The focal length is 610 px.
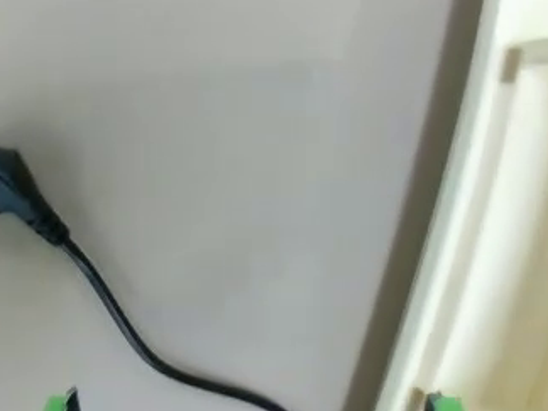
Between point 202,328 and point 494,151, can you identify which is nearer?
point 494,151

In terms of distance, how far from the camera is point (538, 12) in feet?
1.056

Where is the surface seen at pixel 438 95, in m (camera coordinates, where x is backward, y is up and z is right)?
(-0.367, 0.068, 0.102)

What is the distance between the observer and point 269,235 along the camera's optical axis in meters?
0.340

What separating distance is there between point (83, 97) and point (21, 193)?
6.2 centimetres

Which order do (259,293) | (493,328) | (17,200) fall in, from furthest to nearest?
(259,293) → (493,328) → (17,200)

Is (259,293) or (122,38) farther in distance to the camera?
(259,293)

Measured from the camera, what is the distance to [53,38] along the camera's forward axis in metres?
0.288

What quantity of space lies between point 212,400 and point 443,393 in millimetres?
131

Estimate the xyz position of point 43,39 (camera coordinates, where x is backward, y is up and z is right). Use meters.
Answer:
(-0.287, 0.085, -0.115)

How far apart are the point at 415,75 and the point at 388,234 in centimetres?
9.8

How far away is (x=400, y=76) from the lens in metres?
0.357

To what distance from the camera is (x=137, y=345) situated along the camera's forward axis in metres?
0.314

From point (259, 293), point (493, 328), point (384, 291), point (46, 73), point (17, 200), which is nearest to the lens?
point (17, 200)

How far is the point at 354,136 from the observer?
35.1cm

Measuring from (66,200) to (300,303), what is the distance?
0.144 meters

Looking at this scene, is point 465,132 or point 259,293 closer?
point 465,132

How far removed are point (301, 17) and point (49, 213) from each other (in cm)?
17.2

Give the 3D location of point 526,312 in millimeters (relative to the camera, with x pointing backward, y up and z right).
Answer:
(-323, -58, 144)

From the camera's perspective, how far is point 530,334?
0.326 m

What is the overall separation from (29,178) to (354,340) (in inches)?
8.36

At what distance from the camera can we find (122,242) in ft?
1.028

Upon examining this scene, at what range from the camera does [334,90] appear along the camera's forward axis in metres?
0.344
